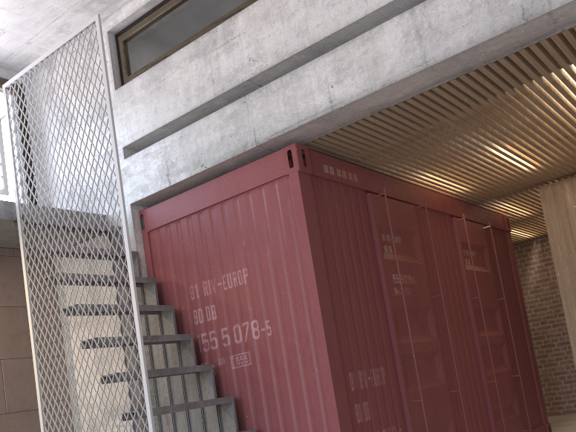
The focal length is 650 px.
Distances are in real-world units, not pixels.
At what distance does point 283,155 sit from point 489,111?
173 centimetres

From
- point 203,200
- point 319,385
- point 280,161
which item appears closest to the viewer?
point 319,385

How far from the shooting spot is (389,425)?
526 centimetres

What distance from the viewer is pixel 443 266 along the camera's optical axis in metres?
6.99

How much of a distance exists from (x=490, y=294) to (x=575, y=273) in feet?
3.26

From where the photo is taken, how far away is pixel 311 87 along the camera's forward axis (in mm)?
5080

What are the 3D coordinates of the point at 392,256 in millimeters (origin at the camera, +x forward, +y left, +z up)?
(6052, -974, -376)

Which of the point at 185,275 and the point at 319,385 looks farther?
the point at 185,275

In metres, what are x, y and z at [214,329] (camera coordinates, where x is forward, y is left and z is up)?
(5.60, 0.64, -0.98)

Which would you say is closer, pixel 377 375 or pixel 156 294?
pixel 377 375

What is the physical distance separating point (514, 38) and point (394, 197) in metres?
2.37

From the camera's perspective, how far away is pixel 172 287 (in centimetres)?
597

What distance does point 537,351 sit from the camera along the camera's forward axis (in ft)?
37.0

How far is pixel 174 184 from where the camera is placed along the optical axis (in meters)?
5.94

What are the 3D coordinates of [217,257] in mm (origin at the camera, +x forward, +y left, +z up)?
(5671, 606, -359)

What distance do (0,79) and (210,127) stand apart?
287 cm

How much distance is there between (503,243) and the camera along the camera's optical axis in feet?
28.7

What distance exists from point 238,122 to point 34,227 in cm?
202

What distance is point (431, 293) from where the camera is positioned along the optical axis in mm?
6576

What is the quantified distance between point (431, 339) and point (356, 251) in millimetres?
1346

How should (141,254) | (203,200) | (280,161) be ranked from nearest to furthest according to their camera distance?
(280,161), (203,200), (141,254)

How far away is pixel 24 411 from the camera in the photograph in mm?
6039
